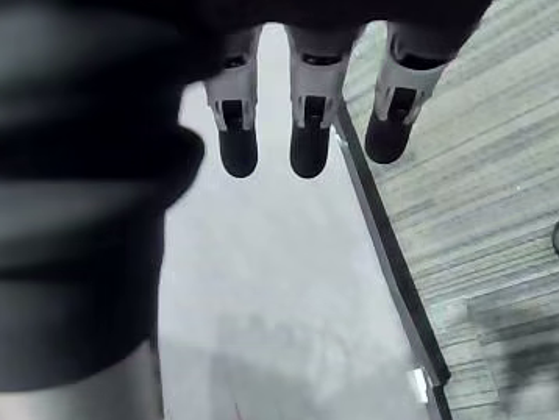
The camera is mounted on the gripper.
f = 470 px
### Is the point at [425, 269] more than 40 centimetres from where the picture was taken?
yes

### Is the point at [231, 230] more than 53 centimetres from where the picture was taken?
no

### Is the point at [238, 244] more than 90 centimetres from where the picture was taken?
no

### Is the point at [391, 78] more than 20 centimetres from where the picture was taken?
no

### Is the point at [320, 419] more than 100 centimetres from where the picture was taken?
no

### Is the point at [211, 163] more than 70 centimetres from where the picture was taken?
no

